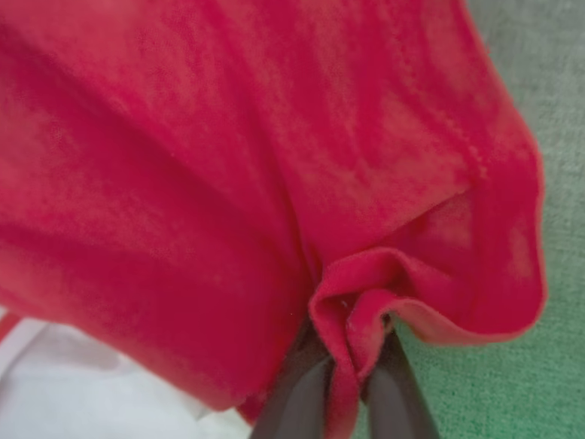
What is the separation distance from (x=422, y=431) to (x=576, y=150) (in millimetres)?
69

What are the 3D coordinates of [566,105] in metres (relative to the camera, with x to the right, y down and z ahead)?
(0.060, -0.026, 0.076)

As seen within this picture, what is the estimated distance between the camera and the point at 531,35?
77 mm

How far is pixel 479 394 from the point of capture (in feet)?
0.281

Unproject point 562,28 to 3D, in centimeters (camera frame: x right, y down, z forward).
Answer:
(5.8, -4.1, 7.5)

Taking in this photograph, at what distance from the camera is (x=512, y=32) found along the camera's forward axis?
7.8 cm

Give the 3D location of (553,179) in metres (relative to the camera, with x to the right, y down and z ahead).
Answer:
(0.059, -0.009, 0.077)

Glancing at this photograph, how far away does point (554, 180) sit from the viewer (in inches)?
3.05

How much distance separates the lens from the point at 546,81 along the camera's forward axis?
77mm

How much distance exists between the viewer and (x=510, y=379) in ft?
0.273

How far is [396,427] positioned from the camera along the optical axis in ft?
0.185

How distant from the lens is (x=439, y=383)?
88 millimetres

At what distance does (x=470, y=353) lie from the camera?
3.35 inches
